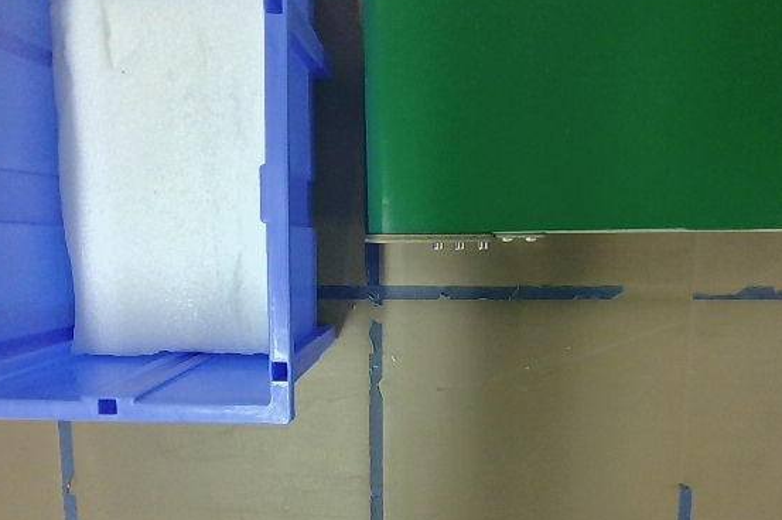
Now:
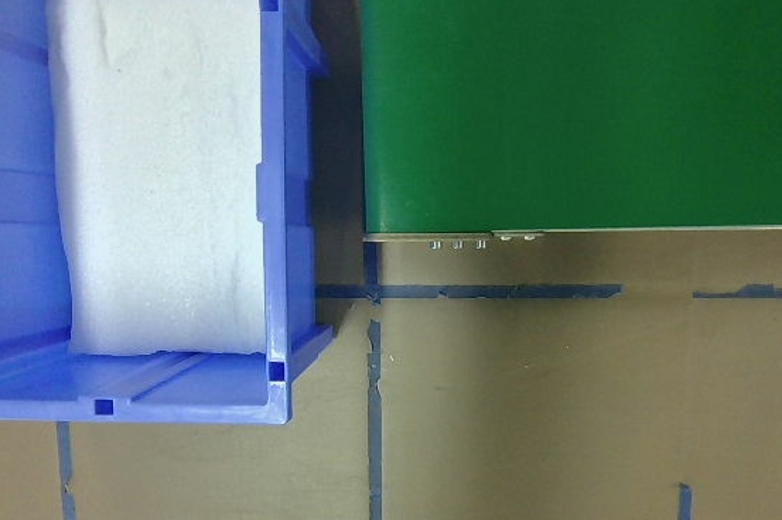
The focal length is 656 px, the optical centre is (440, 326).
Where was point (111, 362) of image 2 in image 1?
[113, 362]
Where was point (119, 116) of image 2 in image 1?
[123, 117]
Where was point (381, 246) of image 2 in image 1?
[383, 247]
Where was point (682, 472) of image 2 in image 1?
[682, 473]
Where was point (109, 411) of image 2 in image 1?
[112, 411]
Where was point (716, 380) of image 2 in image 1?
[716, 382]
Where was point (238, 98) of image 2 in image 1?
[241, 99]
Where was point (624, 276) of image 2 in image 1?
[625, 277]
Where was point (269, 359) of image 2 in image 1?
[272, 359]
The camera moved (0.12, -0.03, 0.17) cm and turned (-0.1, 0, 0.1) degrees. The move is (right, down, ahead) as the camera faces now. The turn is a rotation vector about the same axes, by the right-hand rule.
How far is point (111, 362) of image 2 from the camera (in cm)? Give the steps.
Same point in image 1: (113, 362)
Lens distortion: small
Without the rotation = (113, 362) rotated by (0.1, 0, -0.1) degrees = (113, 361)
Parallax in x = 113 − 111 = 2 px, too small to triangulate
Depth ≈ 44.5 cm
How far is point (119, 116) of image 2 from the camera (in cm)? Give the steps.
Same point in image 1: (123, 117)
Lens distortion: small
Without the rotation = (123, 117) rotated by (0.1, 0, -0.1) degrees = (122, 116)
Parallax in x = 122 − 119 = 3 px, too small to triangulate
Depth ≈ 44.0 cm
